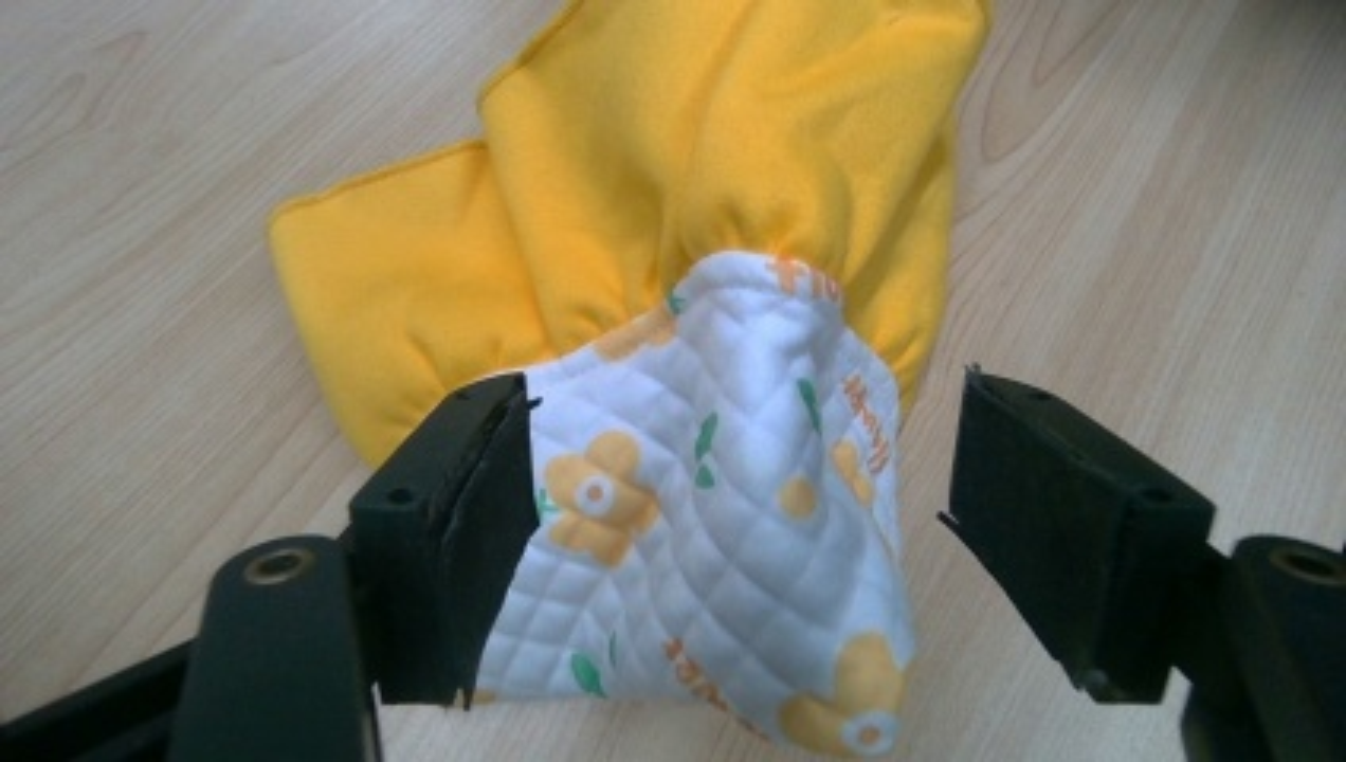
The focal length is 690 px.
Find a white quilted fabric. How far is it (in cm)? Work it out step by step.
Pixel: (709, 588)
Endpoints: (691, 695), (760, 256)
Span in the image = √((760 - 691)² + (695 - 256)²) = 444 px
Actual span ≈ 8.3 cm
Depth = focal length × actual span / span in the image = 690 × 8.3 / 444 = 12.9 cm
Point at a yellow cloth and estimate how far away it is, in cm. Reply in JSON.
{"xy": [426, 265], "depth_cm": 17.7}
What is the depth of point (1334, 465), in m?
0.191
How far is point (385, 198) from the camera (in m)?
0.186
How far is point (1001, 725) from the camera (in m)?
0.168
